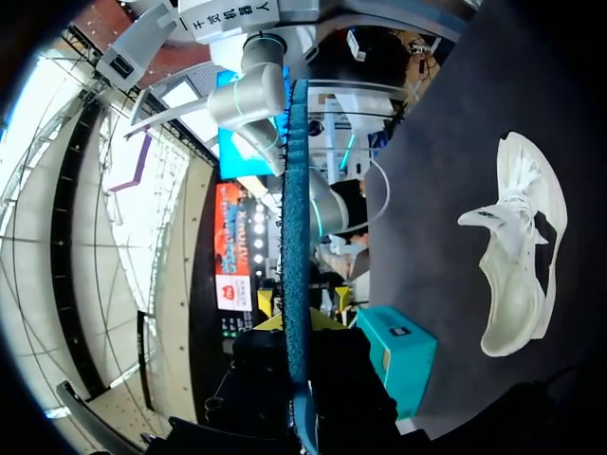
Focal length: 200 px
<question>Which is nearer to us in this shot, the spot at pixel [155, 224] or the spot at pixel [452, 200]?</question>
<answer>the spot at pixel [452, 200]</answer>
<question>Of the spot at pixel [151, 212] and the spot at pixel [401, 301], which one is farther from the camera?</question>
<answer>the spot at pixel [151, 212]</answer>
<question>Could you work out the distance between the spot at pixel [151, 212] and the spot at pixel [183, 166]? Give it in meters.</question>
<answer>1.59 m</answer>
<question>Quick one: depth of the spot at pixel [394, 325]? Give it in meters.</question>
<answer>0.52 m</answer>
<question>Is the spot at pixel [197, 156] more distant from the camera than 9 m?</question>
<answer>no</answer>
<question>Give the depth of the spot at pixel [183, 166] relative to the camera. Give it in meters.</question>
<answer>4.69 m</answer>
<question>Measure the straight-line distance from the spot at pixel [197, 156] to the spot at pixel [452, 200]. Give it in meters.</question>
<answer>6.35 m</answer>
